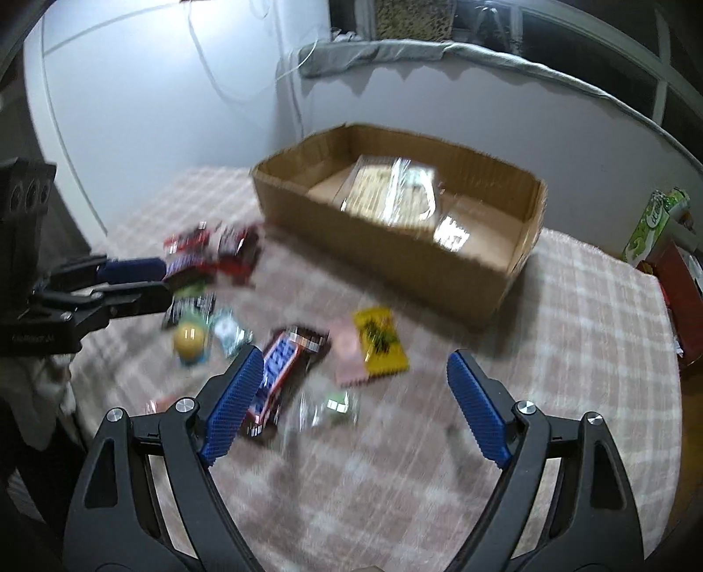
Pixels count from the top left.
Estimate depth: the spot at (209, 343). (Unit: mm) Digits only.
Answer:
188
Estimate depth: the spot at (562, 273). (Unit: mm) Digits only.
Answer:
209
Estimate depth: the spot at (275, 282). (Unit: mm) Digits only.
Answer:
229
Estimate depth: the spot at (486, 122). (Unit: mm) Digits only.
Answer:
520
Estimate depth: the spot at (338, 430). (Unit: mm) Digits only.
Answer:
143
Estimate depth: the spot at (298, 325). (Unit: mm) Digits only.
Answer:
198
